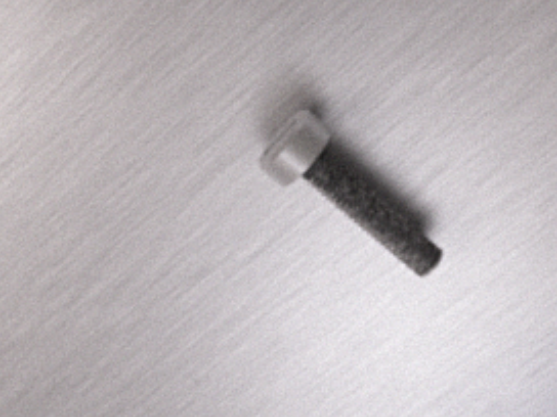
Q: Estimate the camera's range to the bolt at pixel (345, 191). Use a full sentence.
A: Measured from the camera, the bolt at pixel (345, 191) is 29.5 cm away.
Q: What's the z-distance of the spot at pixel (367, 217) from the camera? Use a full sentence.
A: The estimated depth of the spot at pixel (367, 217) from the camera is 29.8 cm.
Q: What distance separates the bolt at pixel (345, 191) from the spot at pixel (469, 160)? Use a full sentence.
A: The vector from the bolt at pixel (345, 191) to the spot at pixel (469, 160) has a length of 4.3 cm.
